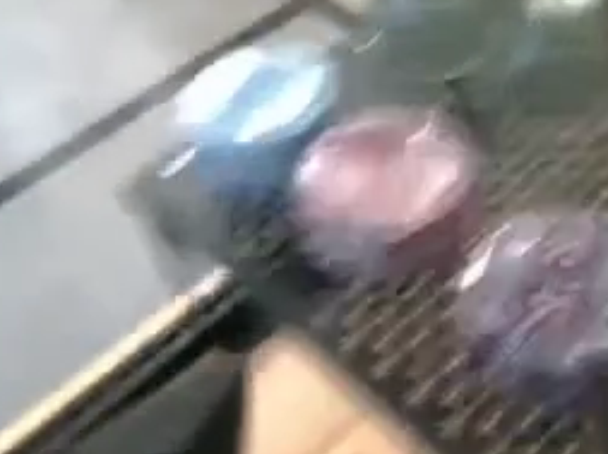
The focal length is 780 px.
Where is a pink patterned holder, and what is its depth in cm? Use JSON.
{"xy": [388, 195], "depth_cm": 27.0}
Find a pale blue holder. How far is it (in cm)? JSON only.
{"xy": [260, 99], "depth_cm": 31.0}
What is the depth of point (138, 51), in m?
2.120
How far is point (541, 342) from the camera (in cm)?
22.4
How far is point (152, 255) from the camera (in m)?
1.642
